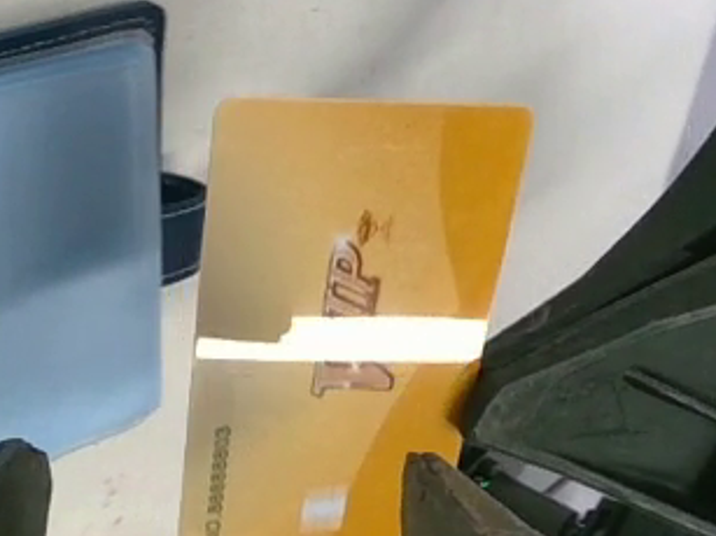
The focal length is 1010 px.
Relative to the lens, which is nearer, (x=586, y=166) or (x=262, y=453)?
(x=262, y=453)

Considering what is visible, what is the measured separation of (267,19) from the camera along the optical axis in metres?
0.263

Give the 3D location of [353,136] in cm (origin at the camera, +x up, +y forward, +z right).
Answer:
(2.0, 15.9, -0.1)

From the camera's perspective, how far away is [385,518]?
0.192 metres

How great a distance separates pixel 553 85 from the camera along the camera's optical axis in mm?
457

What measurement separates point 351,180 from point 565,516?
416 millimetres

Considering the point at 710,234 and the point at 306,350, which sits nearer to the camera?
the point at 306,350

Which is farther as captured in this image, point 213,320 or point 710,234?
point 710,234

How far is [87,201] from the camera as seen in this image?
0.678ft

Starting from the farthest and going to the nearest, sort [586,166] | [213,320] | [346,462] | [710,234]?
[586,166], [710,234], [346,462], [213,320]

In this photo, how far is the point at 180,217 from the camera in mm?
237

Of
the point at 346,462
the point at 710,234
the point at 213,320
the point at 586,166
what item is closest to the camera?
the point at 213,320

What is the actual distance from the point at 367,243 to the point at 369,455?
4.2 centimetres

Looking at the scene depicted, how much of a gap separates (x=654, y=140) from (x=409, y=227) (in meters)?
0.511

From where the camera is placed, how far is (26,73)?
18.6 cm

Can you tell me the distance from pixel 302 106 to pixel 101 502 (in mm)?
167

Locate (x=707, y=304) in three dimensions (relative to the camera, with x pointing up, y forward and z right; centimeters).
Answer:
(-0.7, 19.9, 6.6)

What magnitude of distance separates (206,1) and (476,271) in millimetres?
104

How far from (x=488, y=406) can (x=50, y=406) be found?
100 millimetres

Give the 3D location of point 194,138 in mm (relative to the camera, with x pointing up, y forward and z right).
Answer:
(32, 255, -42)

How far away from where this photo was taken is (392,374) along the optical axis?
17.8 cm

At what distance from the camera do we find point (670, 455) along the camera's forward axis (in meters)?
0.218

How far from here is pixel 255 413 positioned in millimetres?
172
